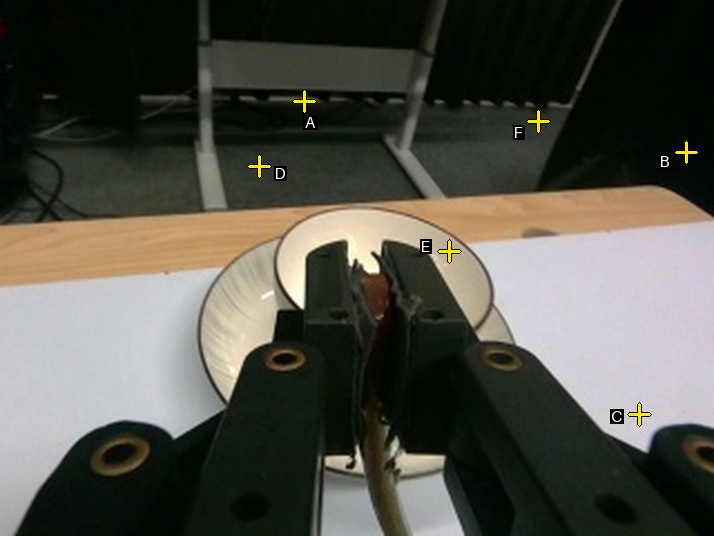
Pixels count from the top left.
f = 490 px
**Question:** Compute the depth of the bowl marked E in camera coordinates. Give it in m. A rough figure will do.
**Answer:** ~0.3 m.

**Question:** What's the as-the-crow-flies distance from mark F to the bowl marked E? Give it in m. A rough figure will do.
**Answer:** ~2.4 m.

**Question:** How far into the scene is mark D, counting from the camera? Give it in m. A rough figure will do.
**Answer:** ~1.7 m.

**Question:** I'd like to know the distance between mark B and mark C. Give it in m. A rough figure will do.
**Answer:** ~1.2 m.

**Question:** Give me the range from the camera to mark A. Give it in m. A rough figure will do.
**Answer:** ~2.1 m.

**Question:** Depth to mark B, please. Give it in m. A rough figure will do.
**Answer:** ~1.3 m.

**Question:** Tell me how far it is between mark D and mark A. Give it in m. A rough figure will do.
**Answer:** ~0.6 m.

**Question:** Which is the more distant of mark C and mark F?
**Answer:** Mark F.

